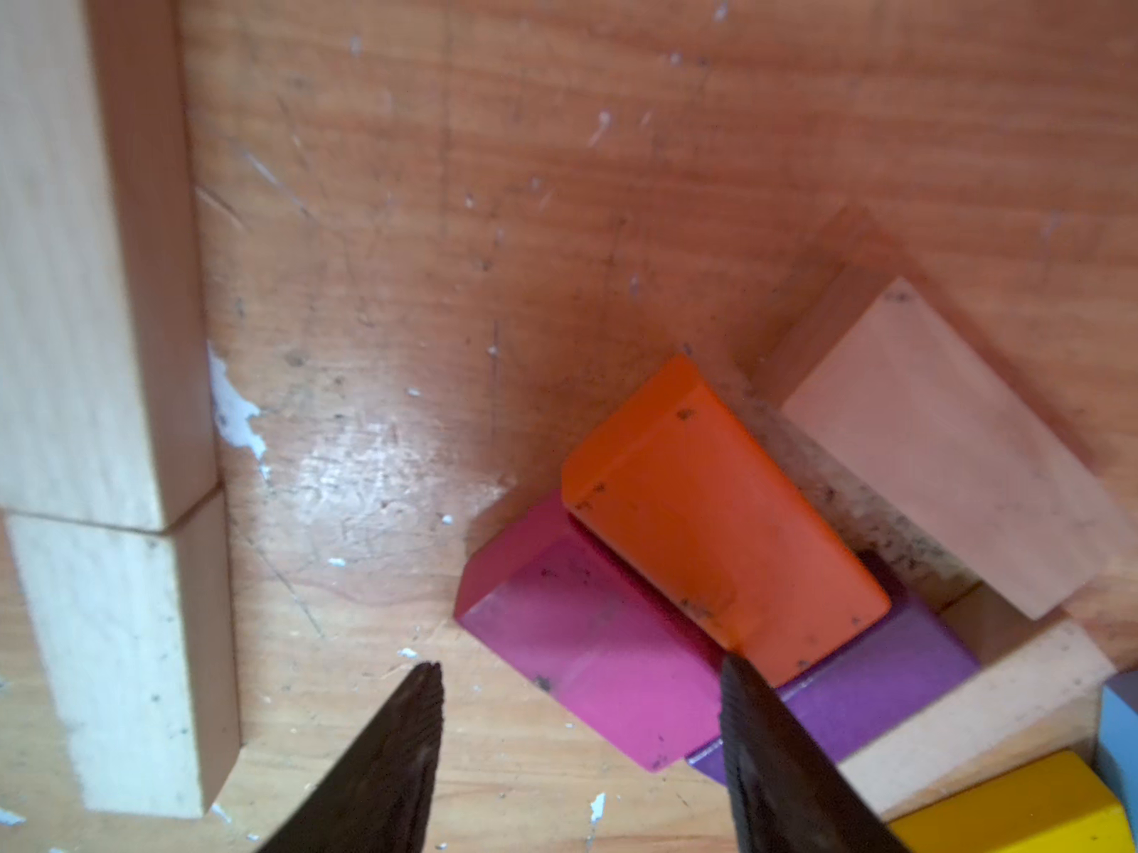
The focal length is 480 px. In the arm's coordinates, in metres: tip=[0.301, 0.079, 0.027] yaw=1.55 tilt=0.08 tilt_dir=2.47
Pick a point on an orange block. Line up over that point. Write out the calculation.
Orange block: pixel (719, 517)
Spot straight below the gripper: (586, 689)
Error right in the picture ≈ 0.021 m
Error up in the picture ≈ 0.038 m
Picture right, in the arm's axes = (cos(yaw), sin(yaw)) = (cos(1.55), sin(1.55)) = (0.021, 1.000)
Picture up, in the arm's axes = (-sin(yaw), cos(yaw)) = (-1.000, 0.021)
Move = error right * picture right + error up * picture up = 0.021 * (0.021, 1.000) + 0.038 * (-1.000, 0.021) = (-0.038, 0.022) m
New position = tip + move = (0.301, 0.079) + (-0.038, 0.022) = (0.263, 0.101) m
Length of the move = sqrt((-0.038)^2 + 0.022^2) = 0.044 m
Already lined up (within 0.02 m)? 0.044 >= 0.02, so no
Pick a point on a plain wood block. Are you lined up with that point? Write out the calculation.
Plain wood block: pixel (947, 451)
Spot straight below the gripper: (586, 689)
Error right in the picture ≈ 0.059 m
Error up in the picture ≈ 0.048 m
Picture right, in the arm's axes = (cos(yaw), sin(yaw)) = (cos(1.55), sin(1.55)) = (0.021, 1.000)
Picture up, in the arm's axes = (-sin(yaw), cos(yaw)) = (-1.000, 0.021)
Move = error right * picture right + error up * picture up = 0.059 * (0.021, 1.000) + 0.048 * (-1.000, 0.021) = (-0.047, 0.060) m
New position = tip + move = (0.301, 0.079) + (-0.047, 0.060) = (0.254, 0.139) m
Length of the move = sqrt((-0.047)^2 + 0.060^2) = 0.076 m
Lined up (within 0.02 m)? 0.076 >= 0.02, so no
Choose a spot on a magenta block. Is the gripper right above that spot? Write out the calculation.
Magenta block: pixel (564, 628)
Spot straight below the gripper: (586, 689)
Error right in the picture ≈ -0.004 m
Error up in the picture ≈ 0.017 m
Picture right, in the arm's axes = (cos(yaw), sin(yaw)) = (cos(1.55), sin(1.55)) = (0.021, 1.000)
Picture up, in the arm's axes = (-sin(yaw), cos(yaw)) = (-1.000, 0.021)
Move = error right * picture right + error up * picture up = -0.004 * (0.021, 1.000) + 0.017 * (-1.000, 0.021) = (-0.017, -0.004) m
New position = tip + move = (0.301, 0.079) + (-0.017, -0.004) = (0.284, 0.075) m
Length of the move = sqrt((-0.017)^2 + (-0.004)^2) = 0.017 m
Lined up (within 0.02 m)? 0.017 < 0.02, so yes
